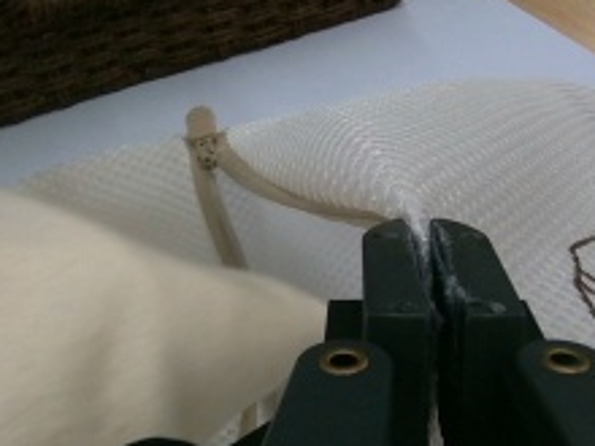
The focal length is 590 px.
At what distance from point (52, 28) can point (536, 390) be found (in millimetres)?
353

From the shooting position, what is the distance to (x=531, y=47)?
36.7cm

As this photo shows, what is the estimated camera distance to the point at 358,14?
1.349ft

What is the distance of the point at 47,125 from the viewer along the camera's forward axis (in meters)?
0.374

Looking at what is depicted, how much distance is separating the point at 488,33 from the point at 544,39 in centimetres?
3.7

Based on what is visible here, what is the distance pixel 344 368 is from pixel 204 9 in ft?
1.118

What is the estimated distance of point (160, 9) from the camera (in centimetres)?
36.5

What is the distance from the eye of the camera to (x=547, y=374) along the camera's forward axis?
0.216 feet

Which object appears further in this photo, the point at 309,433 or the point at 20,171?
the point at 20,171

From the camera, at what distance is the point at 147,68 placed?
0.385 m

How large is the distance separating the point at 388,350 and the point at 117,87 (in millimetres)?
346

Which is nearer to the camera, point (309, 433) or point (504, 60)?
point (309, 433)

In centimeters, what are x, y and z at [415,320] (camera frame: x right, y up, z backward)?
(1.6, -1.3, -7.7)

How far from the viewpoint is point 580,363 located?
2.68 inches

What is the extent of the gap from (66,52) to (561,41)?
30.2 cm

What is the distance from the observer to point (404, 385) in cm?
7.8

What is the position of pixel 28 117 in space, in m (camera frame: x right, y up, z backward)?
(-0.157, 0.062, -0.378)

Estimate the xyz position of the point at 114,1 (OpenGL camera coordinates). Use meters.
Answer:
(-0.100, 0.123, -0.352)

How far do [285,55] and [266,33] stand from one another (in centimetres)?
1.8

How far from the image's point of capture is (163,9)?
1.198 feet
